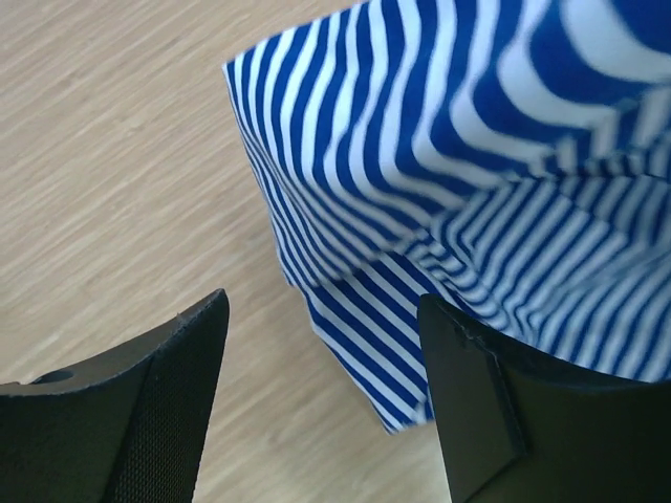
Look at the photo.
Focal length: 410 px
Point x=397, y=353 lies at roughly 22.1 cm from the camera.
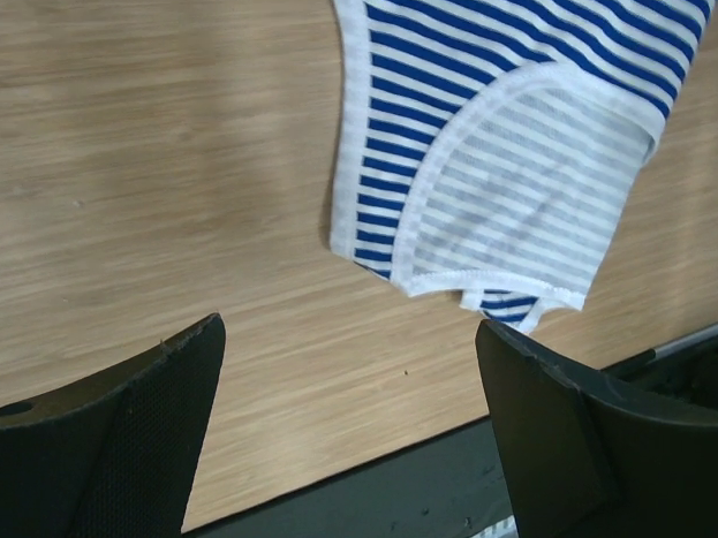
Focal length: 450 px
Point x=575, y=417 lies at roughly 8.3 cm from the camera.
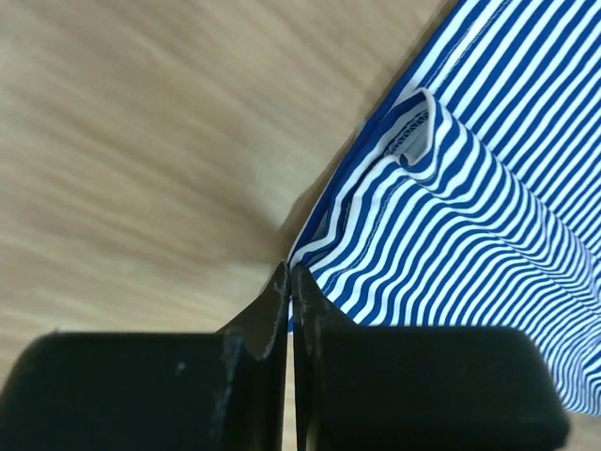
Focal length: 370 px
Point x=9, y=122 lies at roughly 10.5 cm from the camera.
